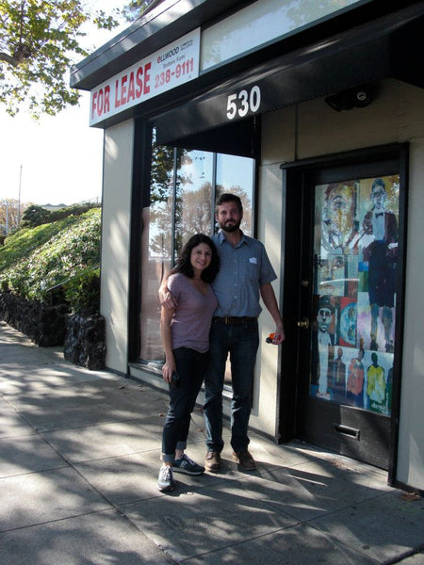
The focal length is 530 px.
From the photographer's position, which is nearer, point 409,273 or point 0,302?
point 409,273

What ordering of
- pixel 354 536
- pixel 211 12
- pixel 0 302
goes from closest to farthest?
pixel 354 536 < pixel 211 12 < pixel 0 302

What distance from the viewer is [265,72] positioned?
3.77 metres

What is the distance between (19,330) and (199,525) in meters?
8.87

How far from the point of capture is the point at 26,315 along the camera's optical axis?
1049cm

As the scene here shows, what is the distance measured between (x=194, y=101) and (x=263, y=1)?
0.97m

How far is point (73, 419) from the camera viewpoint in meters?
5.14

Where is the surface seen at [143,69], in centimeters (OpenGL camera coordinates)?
(-79, 246, -615)

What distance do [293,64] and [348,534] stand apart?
9.57 feet

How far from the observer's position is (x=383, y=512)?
340 cm

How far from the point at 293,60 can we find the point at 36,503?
3.34 meters

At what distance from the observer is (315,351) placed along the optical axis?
4.69 metres

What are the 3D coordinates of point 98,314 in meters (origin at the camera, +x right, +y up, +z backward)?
(-1.61, -0.46, -7.56)

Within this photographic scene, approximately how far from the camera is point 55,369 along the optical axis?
7.40 meters

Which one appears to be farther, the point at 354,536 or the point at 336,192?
the point at 336,192

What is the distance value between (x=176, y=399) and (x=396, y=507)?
160 cm

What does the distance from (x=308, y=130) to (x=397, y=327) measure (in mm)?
1856

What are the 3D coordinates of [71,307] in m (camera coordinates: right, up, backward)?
(-2.17, -0.38, -8.23)

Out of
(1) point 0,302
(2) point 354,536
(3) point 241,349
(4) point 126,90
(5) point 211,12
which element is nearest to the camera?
(2) point 354,536

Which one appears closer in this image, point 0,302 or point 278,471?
point 278,471

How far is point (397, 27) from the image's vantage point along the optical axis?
2.84 meters

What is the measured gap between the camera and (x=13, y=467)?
3.94 m

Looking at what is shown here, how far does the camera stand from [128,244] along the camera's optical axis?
6.95 metres
